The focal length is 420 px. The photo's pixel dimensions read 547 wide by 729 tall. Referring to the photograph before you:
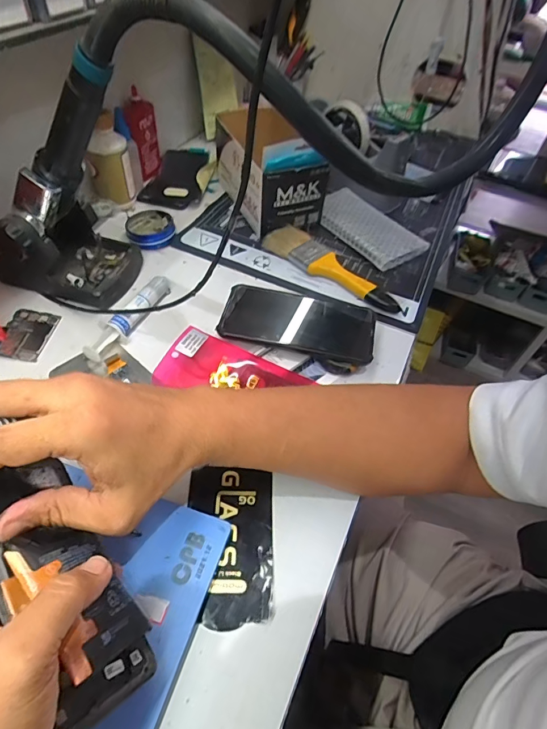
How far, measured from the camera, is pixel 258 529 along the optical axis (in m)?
0.33

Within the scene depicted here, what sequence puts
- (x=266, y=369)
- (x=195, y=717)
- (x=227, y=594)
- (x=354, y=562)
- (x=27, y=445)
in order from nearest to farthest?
(x=27, y=445)
(x=195, y=717)
(x=227, y=594)
(x=266, y=369)
(x=354, y=562)

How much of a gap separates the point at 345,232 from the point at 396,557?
43.2 centimetres

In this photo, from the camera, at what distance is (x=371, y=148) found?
0.69 m

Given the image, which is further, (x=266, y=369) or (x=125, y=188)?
(x=125, y=188)

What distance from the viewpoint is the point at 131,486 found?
0.807 feet

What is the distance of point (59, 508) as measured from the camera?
9.57 inches

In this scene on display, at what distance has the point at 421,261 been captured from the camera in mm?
575

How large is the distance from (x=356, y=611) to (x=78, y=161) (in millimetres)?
574

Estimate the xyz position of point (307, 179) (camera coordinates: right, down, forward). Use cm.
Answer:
(4.4, -24.0, 54.0)

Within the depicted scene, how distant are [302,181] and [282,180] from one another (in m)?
0.03

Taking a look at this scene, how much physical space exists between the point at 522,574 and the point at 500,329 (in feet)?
3.74

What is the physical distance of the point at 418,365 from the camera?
4.858ft

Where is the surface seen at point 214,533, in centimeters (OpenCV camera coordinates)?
(-4.5, 13.0, 32.3)

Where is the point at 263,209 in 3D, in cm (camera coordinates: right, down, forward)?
(-1.3, -20.9, 56.2)

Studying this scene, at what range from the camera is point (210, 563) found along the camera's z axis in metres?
0.31

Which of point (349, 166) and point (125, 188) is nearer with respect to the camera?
point (349, 166)

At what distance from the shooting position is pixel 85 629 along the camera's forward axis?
217 millimetres

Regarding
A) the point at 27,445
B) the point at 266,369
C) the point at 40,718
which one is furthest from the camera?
the point at 266,369

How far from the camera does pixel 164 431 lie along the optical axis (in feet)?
0.87

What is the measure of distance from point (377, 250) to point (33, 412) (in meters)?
0.46

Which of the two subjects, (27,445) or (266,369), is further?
(266,369)

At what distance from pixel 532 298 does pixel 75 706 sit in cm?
141.7
